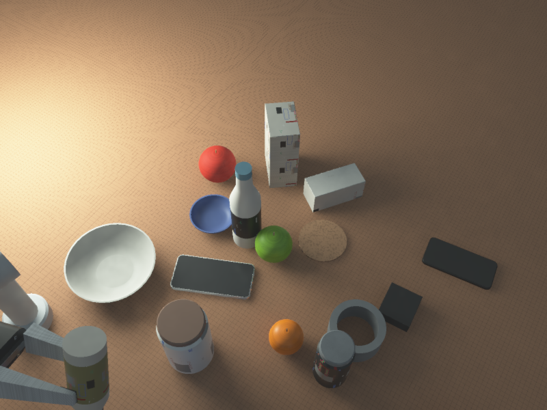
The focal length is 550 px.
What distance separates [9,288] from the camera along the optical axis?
2.963ft

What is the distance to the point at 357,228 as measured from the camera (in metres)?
1.163

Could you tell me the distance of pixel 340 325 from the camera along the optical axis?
103.9 centimetres

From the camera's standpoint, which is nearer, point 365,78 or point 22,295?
point 22,295

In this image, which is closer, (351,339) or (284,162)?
(351,339)

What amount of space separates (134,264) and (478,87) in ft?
3.170

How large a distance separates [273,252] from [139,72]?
0.671 metres

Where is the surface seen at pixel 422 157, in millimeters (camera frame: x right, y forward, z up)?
(348, 1276, 111)

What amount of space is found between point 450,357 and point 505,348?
106 millimetres

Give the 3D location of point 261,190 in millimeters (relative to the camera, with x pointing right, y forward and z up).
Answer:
(-27, 1217, 31)

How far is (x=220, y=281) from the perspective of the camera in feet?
3.546

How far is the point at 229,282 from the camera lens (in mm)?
1079

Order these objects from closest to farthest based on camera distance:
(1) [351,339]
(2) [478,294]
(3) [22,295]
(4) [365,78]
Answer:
(1) [351,339]
(3) [22,295]
(2) [478,294]
(4) [365,78]

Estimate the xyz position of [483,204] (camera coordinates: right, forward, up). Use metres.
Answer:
(0.463, 1.201, 0.001)

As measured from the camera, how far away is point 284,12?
1.578 m

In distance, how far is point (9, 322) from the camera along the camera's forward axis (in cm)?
100.0

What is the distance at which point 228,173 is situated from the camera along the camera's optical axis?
1.187m

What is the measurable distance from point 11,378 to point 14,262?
1.871ft

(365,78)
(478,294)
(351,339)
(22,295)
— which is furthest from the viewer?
(365,78)

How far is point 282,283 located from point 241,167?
0.267m

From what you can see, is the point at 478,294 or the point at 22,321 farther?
the point at 478,294

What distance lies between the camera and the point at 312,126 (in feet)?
4.359

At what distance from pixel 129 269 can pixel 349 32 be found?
904 mm
